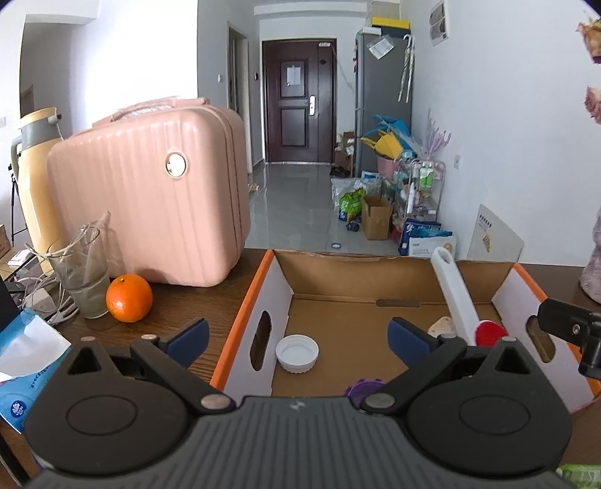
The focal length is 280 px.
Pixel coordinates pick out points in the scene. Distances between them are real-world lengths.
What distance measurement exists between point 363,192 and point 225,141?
233.0cm

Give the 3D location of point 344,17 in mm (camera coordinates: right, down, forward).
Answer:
(702, -3579, 3174)

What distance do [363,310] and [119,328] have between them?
314 millimetres

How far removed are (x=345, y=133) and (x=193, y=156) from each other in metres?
3.93

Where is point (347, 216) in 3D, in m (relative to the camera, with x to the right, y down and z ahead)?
(0.419, -0.302, 2.410)

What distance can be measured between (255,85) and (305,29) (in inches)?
49.37

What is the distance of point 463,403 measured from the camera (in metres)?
0.05

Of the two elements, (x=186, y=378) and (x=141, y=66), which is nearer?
(x=186, y=378)

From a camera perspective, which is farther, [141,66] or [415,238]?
[141,66]

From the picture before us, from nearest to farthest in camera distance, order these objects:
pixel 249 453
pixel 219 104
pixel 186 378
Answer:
pixel 249 453
pixel 186 378
pixel 219 104

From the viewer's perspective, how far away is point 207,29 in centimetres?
200.1

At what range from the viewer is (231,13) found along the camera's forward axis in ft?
7.85

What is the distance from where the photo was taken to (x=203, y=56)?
2.07 m

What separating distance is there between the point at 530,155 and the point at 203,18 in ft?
9.12

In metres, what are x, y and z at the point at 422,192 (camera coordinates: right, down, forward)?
(0.831, -0.390, 1.732)

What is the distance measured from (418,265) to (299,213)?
2423 mm

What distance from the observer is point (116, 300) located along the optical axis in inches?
11.19

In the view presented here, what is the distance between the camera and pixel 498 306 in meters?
0.31

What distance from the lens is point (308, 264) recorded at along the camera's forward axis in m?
0.33

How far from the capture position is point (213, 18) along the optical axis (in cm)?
204.2

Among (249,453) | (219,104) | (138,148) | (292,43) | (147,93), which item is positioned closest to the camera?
(249,453)

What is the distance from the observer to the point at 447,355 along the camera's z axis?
7.8 centimetres
